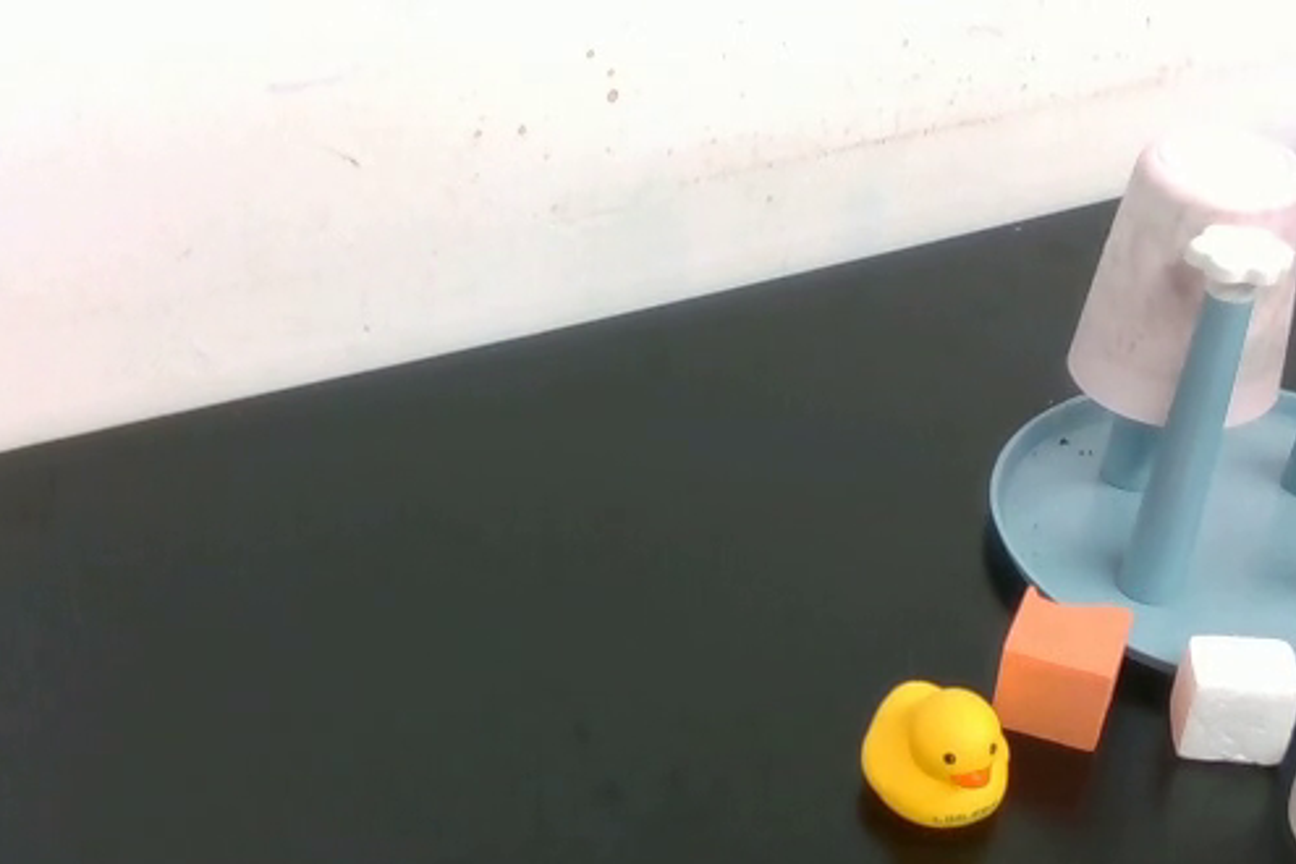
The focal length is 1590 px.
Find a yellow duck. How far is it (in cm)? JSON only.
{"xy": [936, 757], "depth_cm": 48.6}
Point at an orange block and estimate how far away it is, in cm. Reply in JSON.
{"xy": [1064, 653], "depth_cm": 51.7}
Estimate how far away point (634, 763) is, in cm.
51.2
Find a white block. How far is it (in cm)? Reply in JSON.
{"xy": [1239, 682], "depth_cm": 51.3}
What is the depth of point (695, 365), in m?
0.699
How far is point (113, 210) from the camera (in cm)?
60.4
